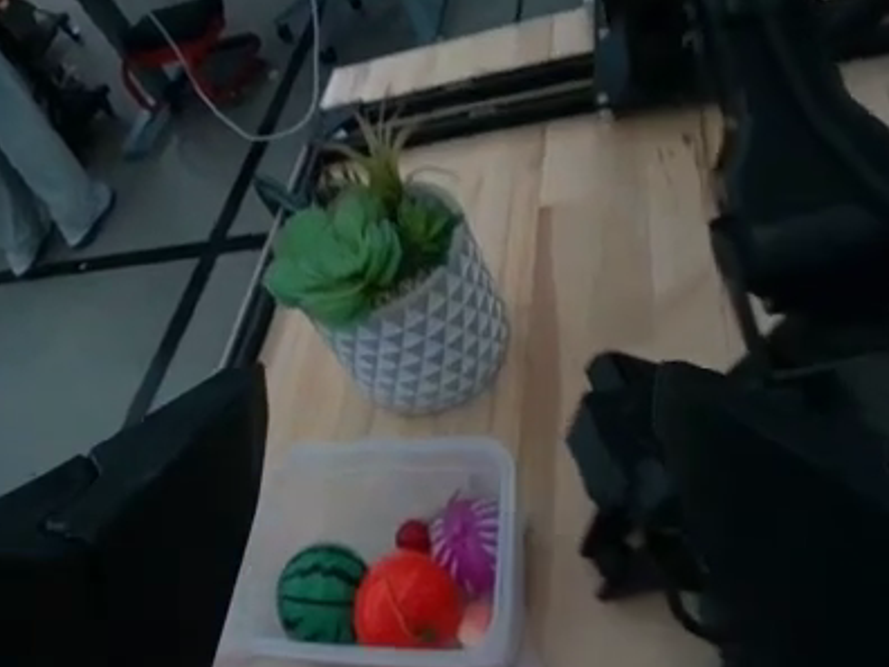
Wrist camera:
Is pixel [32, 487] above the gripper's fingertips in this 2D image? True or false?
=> False
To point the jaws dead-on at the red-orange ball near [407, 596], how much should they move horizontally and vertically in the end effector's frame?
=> 0.7 centimeters to the left; 24.6 centimeters down
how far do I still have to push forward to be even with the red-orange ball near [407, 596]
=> Roughly 21.8 centimeters
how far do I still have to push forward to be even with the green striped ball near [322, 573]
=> Roughly 24.9 centimeters
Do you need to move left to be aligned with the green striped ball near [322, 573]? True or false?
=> True
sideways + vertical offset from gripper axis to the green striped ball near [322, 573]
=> 5.7 centimeters to the left; 25.9 centimeters down
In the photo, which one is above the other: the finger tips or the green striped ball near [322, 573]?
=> The finger tips
